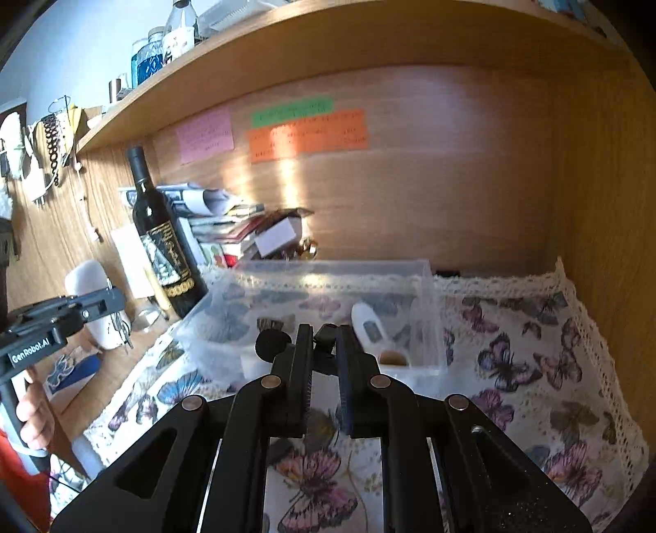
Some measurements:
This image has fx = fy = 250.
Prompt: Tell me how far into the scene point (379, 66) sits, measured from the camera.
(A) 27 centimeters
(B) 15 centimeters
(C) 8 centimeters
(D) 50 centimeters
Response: A

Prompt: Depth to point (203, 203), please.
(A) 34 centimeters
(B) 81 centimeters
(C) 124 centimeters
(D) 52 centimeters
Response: A

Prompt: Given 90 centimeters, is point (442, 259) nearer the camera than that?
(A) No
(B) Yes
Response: B

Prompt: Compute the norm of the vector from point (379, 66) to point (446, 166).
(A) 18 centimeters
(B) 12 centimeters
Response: A

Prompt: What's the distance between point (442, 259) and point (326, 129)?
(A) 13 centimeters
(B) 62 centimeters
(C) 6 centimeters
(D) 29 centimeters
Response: D

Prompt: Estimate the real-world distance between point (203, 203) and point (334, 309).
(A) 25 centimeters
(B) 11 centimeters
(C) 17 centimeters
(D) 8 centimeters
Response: A

